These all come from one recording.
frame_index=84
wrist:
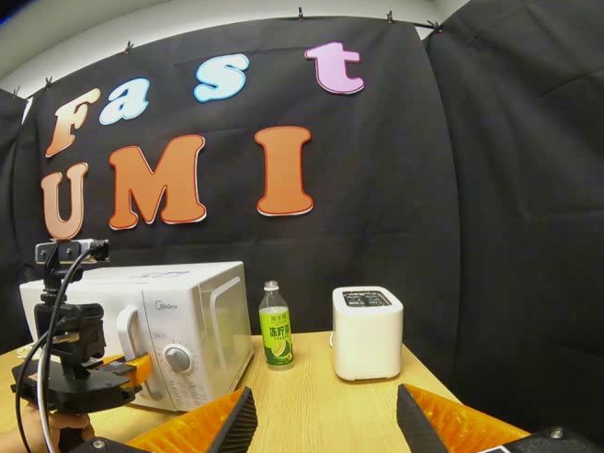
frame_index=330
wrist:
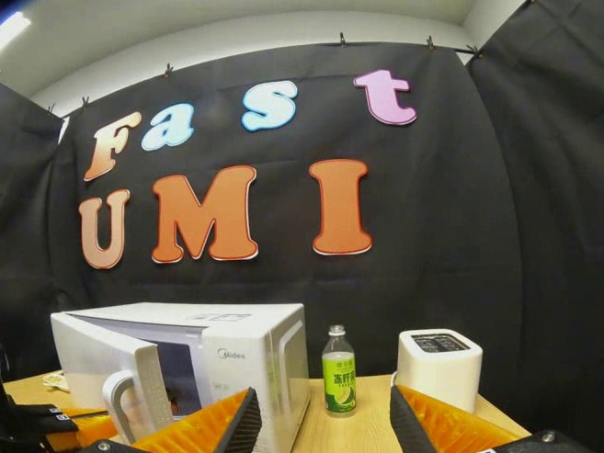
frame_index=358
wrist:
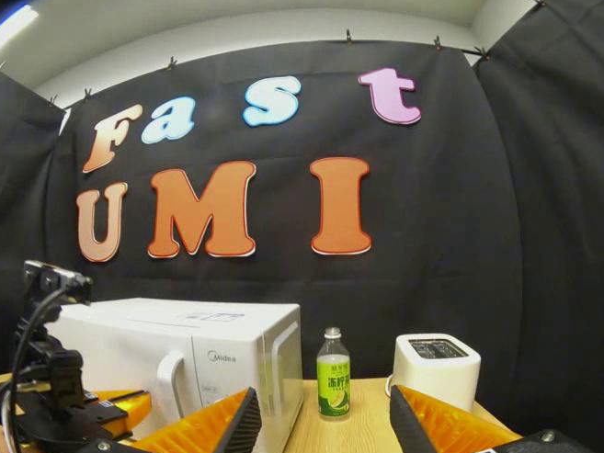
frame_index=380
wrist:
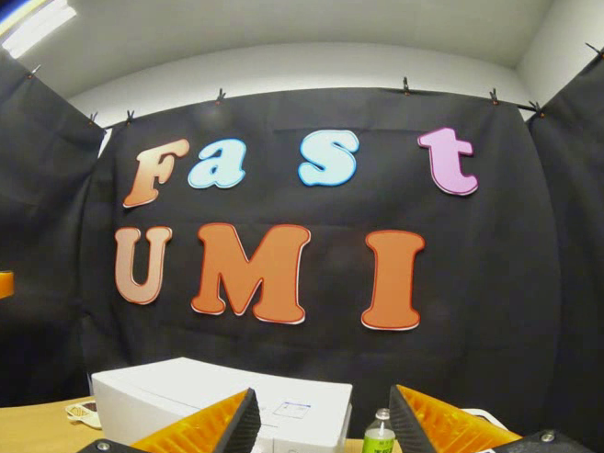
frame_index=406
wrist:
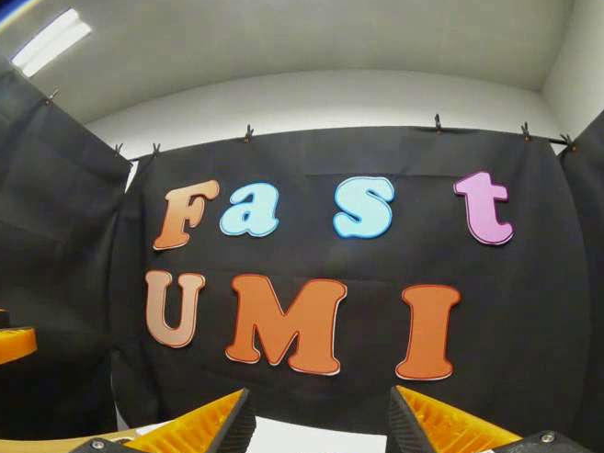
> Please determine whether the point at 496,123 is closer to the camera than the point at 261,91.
yes
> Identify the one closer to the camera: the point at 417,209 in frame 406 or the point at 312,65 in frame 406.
the point at 417,209 in frame 406
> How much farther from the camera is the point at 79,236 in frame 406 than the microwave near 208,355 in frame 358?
0.655 m
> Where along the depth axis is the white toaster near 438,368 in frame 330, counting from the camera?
0.345 m
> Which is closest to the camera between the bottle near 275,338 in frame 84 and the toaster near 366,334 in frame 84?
the toaster
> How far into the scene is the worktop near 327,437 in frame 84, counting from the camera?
0.295 m
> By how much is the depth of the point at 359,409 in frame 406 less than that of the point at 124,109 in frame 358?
0.363 m
